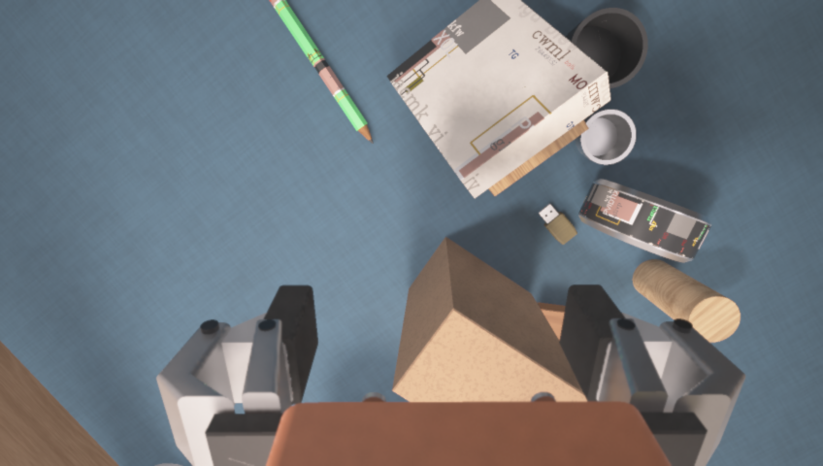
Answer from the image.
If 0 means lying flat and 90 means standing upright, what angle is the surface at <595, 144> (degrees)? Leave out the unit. 0
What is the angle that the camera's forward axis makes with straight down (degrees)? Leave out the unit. 13
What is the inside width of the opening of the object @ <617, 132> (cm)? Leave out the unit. 3
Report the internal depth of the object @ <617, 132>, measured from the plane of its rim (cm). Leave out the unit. 2
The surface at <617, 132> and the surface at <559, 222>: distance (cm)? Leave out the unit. 9
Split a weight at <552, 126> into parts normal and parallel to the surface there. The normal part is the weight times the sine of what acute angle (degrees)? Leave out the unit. 41
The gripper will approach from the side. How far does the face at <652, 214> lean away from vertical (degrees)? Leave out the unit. 70
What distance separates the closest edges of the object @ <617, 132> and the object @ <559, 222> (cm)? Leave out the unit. 5
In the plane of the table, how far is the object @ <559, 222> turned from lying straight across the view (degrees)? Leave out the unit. 48
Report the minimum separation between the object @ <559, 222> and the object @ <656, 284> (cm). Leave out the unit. 6
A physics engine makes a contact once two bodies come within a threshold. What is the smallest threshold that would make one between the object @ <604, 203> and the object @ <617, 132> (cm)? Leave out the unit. 1
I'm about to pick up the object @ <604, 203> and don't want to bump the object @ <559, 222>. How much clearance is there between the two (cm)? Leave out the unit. 1
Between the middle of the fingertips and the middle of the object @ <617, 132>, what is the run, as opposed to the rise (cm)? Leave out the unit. 14
